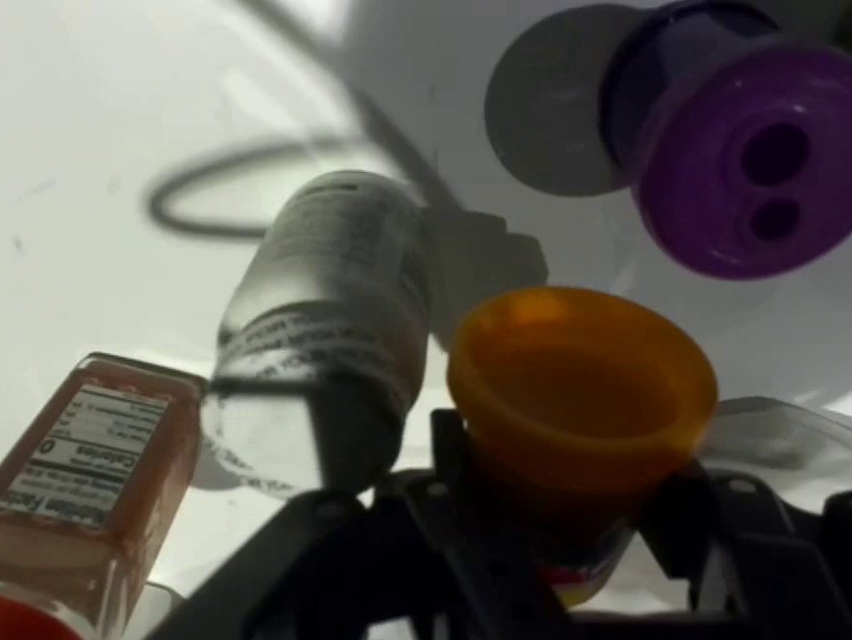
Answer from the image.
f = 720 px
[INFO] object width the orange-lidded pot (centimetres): 5
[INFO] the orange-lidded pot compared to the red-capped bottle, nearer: orange-lidded pot
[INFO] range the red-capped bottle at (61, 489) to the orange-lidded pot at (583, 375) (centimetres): 14
